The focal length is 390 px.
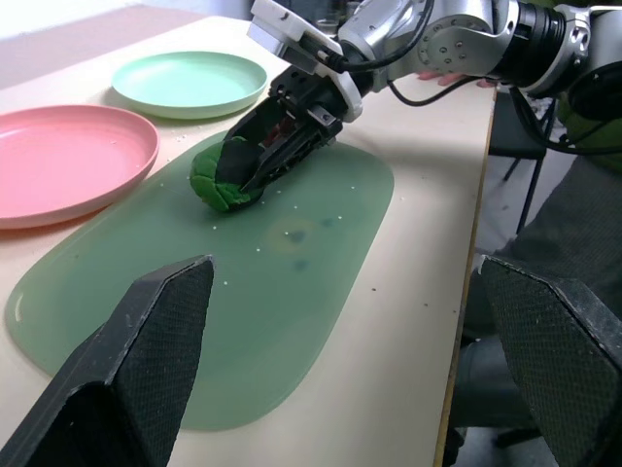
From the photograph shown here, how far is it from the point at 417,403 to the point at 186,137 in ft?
1.117

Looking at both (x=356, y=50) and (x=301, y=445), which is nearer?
(x=301, y=445)

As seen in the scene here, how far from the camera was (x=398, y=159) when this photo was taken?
0.394 metres

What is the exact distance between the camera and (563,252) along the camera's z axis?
631mm

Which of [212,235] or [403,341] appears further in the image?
[212,235]

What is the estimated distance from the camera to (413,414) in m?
0.202

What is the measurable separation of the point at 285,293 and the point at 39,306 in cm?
15.4

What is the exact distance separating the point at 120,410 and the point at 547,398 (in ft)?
0.257

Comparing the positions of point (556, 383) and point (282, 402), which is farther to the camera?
point (282, 402)

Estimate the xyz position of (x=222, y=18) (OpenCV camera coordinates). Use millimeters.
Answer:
(-187, -458, 800)

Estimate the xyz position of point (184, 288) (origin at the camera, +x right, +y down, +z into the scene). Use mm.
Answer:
(-27, 11, 82)

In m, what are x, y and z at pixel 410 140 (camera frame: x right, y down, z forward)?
(0.110, -0.106, 0.424)

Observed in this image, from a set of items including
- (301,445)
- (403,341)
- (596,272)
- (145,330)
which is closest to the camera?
(145,330)

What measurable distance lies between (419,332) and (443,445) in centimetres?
6.6

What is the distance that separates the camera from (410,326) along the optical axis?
24.3 cm

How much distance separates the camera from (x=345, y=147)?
1.312 ft

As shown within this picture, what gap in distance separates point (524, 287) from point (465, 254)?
0.741ft

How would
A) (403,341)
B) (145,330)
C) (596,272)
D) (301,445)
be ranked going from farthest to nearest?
(596,272)
(403,341)
(301,445)
(145,330)

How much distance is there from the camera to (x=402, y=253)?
292 mm

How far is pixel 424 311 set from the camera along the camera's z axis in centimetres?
25.3

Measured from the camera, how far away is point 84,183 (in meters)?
0.334

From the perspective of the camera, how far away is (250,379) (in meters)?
0.209

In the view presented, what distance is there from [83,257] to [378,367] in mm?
215
